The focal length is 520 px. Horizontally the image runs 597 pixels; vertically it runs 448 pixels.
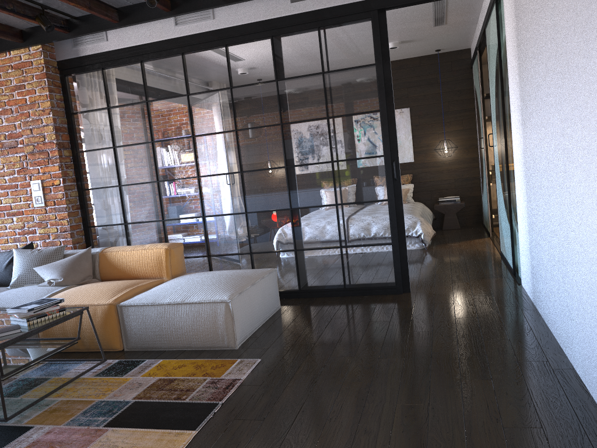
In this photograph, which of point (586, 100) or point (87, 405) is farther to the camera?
point (87, 405)

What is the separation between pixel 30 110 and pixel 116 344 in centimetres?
266

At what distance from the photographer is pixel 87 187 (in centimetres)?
515

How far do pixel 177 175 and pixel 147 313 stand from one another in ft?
5.48

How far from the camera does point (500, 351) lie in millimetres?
2940

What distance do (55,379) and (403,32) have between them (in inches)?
218

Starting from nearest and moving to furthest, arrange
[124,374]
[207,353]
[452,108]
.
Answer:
[124,374] → [207,353] → [452,108]

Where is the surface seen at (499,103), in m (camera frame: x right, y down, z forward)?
(1.85, -1.14, 4.77)

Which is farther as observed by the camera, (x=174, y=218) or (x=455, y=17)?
(x=455, y=17)

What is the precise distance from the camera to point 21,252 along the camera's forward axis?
4.60m

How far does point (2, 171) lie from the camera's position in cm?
515

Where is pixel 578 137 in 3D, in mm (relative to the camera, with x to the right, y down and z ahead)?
(1191, -381, 2203)

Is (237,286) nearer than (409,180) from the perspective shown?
Yes

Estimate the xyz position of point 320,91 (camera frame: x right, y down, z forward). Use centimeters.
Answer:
(19, -115, 441)

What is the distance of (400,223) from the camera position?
441 centimetres

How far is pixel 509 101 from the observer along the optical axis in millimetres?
4332

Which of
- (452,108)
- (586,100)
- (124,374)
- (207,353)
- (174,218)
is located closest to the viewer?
(586,100)

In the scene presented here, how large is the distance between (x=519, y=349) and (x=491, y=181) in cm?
512

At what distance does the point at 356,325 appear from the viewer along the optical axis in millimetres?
3716

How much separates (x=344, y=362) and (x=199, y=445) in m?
1.06

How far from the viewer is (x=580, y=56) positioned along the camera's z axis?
81.6 inches

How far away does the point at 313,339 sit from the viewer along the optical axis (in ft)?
11.5

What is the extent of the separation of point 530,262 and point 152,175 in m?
3.38
